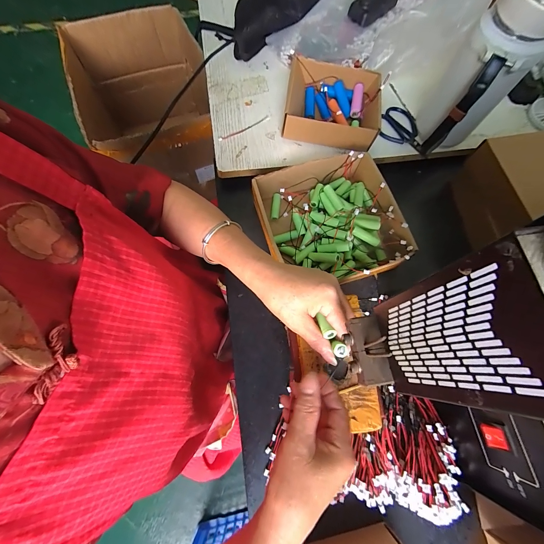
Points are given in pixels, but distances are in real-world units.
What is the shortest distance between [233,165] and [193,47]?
531 mm

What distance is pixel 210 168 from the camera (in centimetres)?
66.5

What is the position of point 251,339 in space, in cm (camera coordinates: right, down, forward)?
(-3.1, 10.2, 40.7)

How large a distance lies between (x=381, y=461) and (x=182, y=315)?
0.299m

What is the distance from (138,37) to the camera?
0.691 meters

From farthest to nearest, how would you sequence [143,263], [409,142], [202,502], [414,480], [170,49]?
[202,502] > [170,49] > [409,142] > [414,480] > [143,263]

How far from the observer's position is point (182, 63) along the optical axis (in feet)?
2.527

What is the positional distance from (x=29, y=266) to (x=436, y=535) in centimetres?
53.2

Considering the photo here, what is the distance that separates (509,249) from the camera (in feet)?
0.321

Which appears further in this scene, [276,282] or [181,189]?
[181,189]

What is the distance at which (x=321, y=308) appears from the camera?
0.865 feet

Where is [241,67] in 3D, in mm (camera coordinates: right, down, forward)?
(-64, -428, 561)

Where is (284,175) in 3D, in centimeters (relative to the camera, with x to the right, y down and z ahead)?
(2.0, -16.2, 45.3)

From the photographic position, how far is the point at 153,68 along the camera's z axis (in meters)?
0.763

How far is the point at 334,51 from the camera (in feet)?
1.721

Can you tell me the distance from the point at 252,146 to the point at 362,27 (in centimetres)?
33.7

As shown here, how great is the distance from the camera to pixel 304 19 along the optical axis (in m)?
0.518

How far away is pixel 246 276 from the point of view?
288 millimetres

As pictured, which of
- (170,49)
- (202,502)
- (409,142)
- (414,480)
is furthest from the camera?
(202,502)

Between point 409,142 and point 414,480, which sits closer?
point 414,480

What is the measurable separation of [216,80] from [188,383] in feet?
1.853

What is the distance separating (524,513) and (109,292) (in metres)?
0.406

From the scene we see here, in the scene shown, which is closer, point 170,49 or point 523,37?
point 523,37
